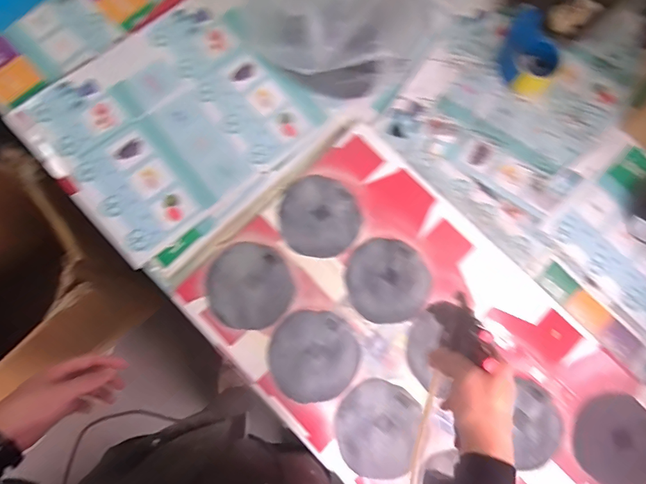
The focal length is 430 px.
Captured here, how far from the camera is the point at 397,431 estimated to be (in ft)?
2.277

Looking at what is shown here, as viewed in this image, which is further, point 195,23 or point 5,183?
point 5,183

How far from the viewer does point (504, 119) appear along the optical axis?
2.710 ft

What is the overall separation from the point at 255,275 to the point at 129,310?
20.58 inches

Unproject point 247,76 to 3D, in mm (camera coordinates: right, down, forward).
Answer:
(-147, -323, 837)

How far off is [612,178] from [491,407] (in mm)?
622

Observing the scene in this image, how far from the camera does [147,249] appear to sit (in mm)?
756

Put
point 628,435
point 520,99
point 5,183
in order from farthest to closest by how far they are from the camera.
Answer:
point 5,183 → point 520,99 → point 628,435

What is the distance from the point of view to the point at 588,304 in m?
0.756

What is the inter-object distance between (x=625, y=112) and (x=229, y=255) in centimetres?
82.3

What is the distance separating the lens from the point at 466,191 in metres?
0.789

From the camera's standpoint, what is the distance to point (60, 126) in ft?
2.671

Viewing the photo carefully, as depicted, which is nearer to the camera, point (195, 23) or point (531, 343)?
point (531, 343)

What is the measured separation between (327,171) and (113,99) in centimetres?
42.7

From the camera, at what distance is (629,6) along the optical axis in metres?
0.896

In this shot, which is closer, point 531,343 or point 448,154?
point 531,343

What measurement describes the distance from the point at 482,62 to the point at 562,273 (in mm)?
453

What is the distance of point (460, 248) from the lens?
2.464ft

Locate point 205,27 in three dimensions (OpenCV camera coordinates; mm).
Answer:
(-233, -427, 857)

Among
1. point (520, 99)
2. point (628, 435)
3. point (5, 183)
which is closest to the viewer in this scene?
point (628, 435)

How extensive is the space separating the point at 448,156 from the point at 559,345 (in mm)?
390

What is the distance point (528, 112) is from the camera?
0.826 metres

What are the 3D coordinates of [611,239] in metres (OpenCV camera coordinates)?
(0.537, -0.006, 0.777)
